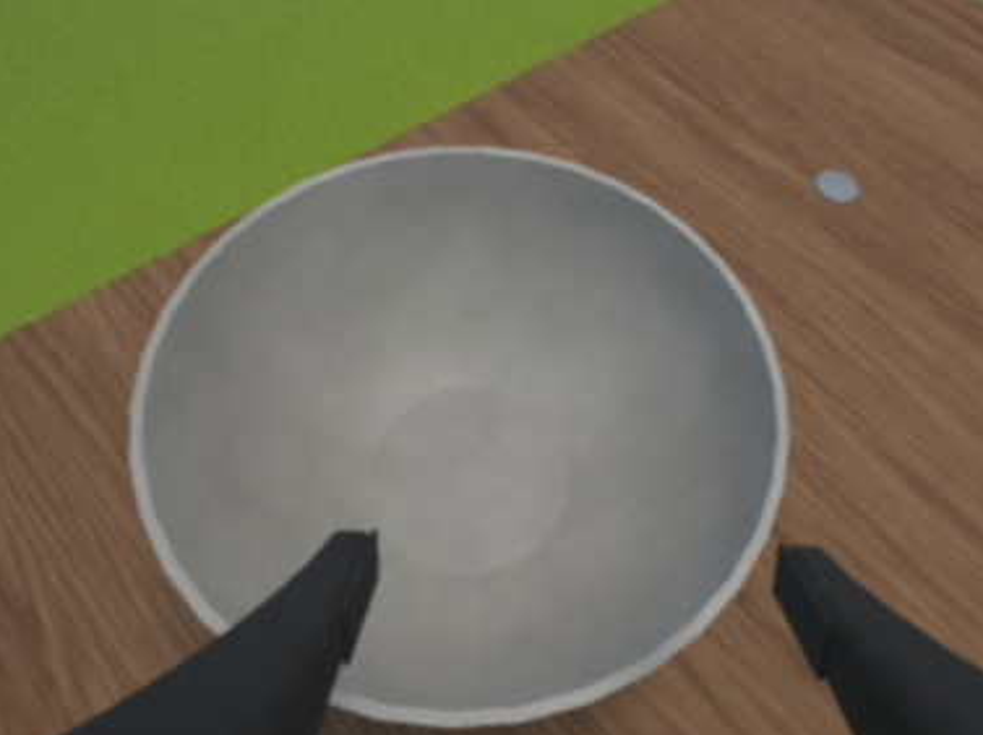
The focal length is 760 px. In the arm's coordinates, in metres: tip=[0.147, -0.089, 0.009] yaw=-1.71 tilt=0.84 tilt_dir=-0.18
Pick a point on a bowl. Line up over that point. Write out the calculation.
Bowl: at (465, 426)
Spot straight below the gripper: (533, 665)
Error right in the image ≈ -0.025 m
Error up in the image ≈ 0.085 m
Image right, in the arm's axes = (cos(yaw), sin(yaw)) = (cos(-1.71), sin(-1.71)) = (-0.139, -0.990)
Image up, in the arm's axes = (-sin(yaw), cos(yaw)) = (0.990, -0.139)
Move = error right * image right + error up * image up = -0.025 * (-0.139, -0.990) + 0.085 * (0.990, -0.139) = (0.088, 0.013) m
Target = tip + move = (0.147, -0.089) + (0.088, 0.013) = (0.235, -0.076) m
Length of the move = sqrt(0.088^2 + 0.013^2) = 0.089 m
Already lined up (within 0.02 m)? 0.089 >= 0.02, so no
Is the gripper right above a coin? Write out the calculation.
Coin: at (835, 186)
Spot straight below the gripper: (533, 665)
Error right in the image ≈ 0.141 m
Error up in the image ≈ 0.225 m
Image right, in the arm's axes = (cos(yaw), sin(yaw)) = (cos(-1.71), sin(-1.71)) = (-0.139, -0.990)
Image up, in the arm's axes = (-sin(yaw), cos(yaw)) = (0.990, -0.139)
Move = error right * image right + error up * image up = 0.141 * (-0.139, -0.990) + 0.225 * (0.990, -0.139) = (0.203, -0.171) m
Target = tip + move = (0.147, -0.089) + (0.203, -0.171) = (0.350, -0.260) m
Length of the move = sqrt(0.203^2 + (-0.171)^2) = 0.265 m
Lined up (within 0.02 m)? 0.265 >= 0.02, so no
